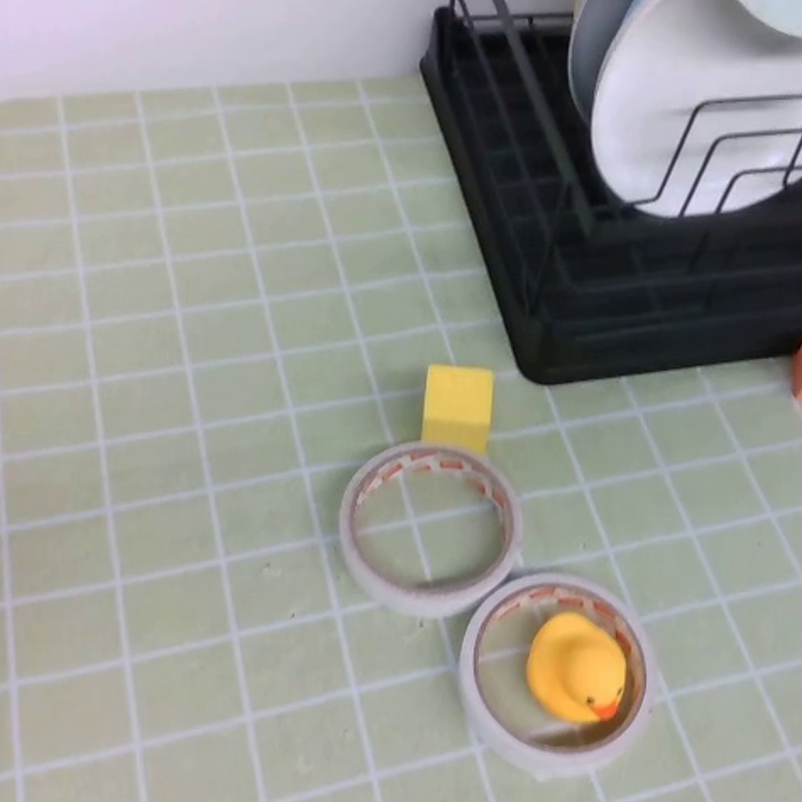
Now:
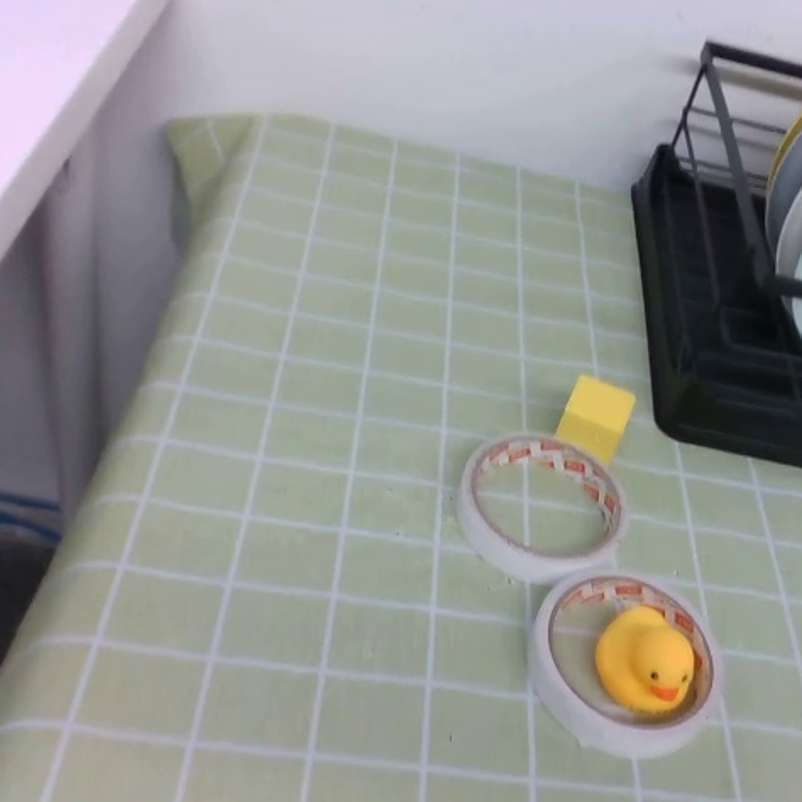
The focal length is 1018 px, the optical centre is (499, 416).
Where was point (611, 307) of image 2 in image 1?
[438, 237]
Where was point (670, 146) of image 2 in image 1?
[449, 8]
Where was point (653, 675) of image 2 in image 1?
[589, 700]
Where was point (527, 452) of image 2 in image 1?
[398, 467]
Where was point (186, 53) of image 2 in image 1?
out of view
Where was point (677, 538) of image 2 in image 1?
[574, 504]
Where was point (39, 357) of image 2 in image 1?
out of view
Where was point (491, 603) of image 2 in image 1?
[410, 657]
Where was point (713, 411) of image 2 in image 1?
[574, 350]
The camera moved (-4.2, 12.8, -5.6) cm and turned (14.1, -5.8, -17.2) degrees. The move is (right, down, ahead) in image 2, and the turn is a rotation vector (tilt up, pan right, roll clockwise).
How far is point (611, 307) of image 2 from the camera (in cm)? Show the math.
Same point in image 1: (438, 237)
Lens distortion: small
Corrected for the turn = (438, 237) rotated by (-14.1, 5.8, 17.2) degrees = (558, 491)
Parallax in y = 491 - 307 = 184 px
Pixels from centre = 491 - 416 = 75 px
Depth = (focal length * move down - pixels from centre * move ahead) / parallax = (1018 * 12.8 - 75 * (-5.6)) / 184 = (13030.4 - (-420)) / 184 = 13450.4 / 184 = 73.1 cm
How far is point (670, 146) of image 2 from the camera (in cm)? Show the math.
Same point in image 1: (449, 8)
Lens distortion: small
Corrected for the turn = (449, 8) rotated by (-14.1, 5.8, 17.2) degrees = (631, 291)
Parallax in y = 291 - 146 = 145 px
Pixels from centre = 291 - 416 = -125 px
Depth = (focal length * move down - pixels from centre * move ahead) / parallax = (1018 * 12.8 - (-125) * (-5.6)) / 145 = (13030.4 - 700) / 145 = 12330.4 / 145 = 85.0 cm
